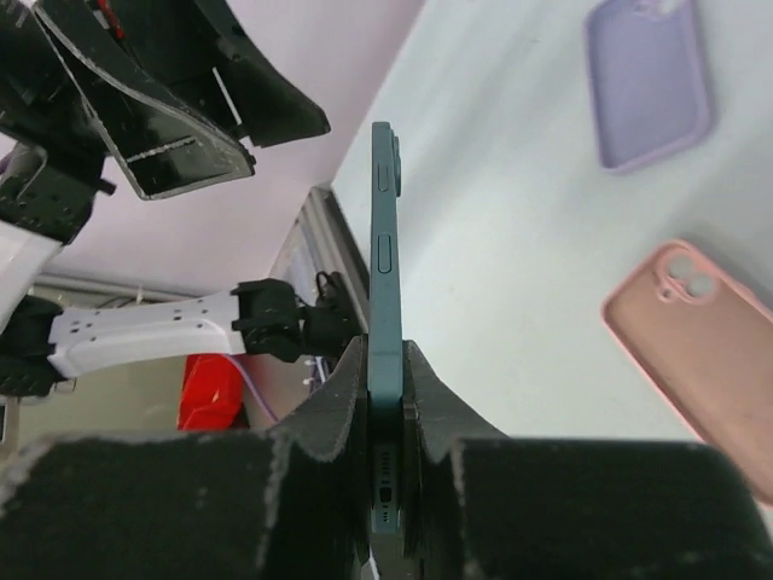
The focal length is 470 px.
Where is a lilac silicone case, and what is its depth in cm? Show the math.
Location: (645, 54)
Endpoints: (590, 89), (704, 76)
Size in pixels = √((704 − 590)² + (89 − 76)²) = 115 px
Actual size ≈ 8.3 cm
Depth = focal length × actual size / size in pixels = 470 × 8.3 / 115 = 33.9 cm
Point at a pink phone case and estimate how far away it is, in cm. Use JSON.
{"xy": [693, 329], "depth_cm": 29.0}
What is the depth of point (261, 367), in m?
0.858
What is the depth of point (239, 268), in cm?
89.9
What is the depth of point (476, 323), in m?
0.446
